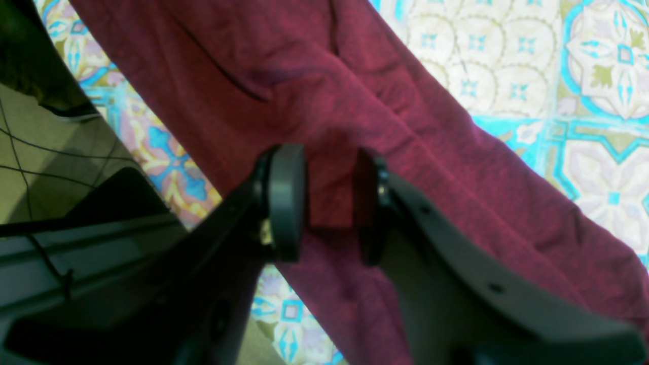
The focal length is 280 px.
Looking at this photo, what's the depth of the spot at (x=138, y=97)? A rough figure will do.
19 centimetres

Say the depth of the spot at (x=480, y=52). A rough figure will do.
17 centimetres

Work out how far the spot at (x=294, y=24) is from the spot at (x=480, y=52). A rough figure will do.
11 centimetres

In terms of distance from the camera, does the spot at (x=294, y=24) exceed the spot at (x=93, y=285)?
no

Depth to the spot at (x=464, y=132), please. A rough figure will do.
17 centimetres

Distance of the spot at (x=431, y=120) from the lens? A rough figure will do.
17 centimetres

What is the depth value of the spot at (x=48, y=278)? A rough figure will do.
18 centimetres

